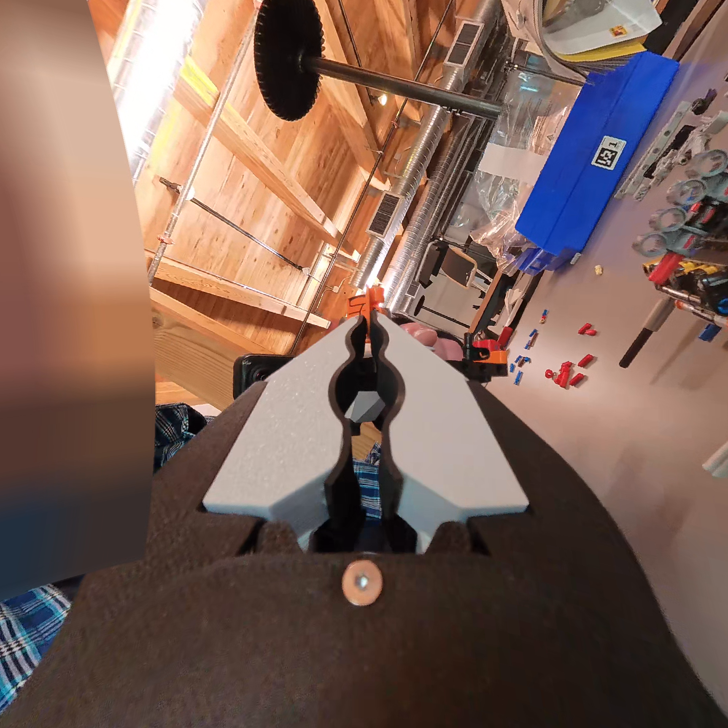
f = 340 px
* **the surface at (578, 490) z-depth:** 0.07 m.
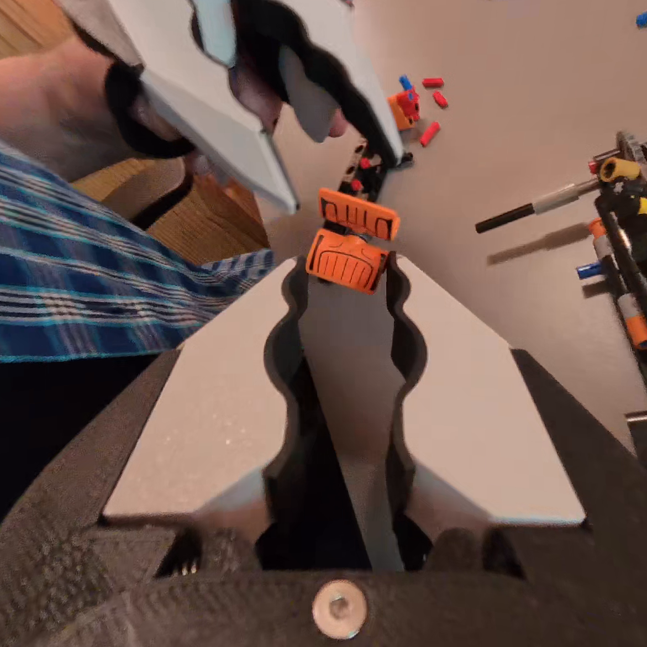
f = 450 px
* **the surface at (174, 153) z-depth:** 0.20 m.
